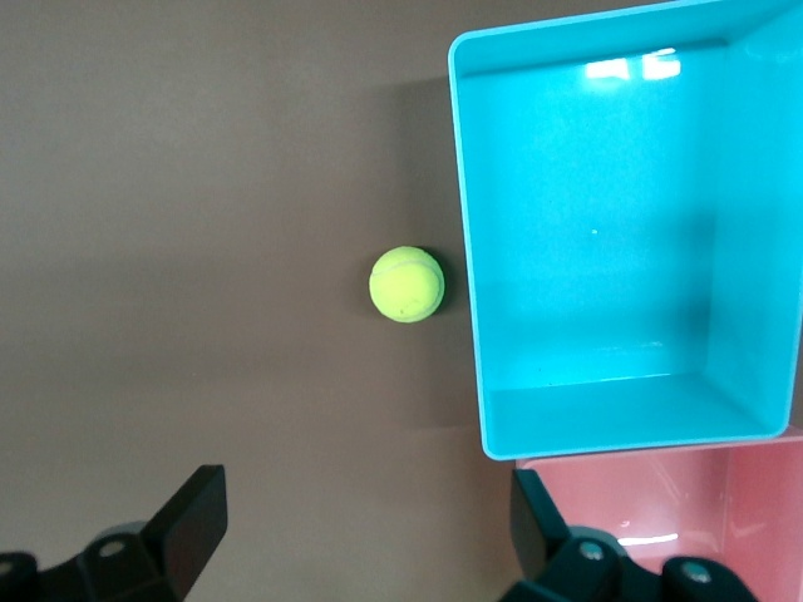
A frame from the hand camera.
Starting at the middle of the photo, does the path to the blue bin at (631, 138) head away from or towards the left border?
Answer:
away from
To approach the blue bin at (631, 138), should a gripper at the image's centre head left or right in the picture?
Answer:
right
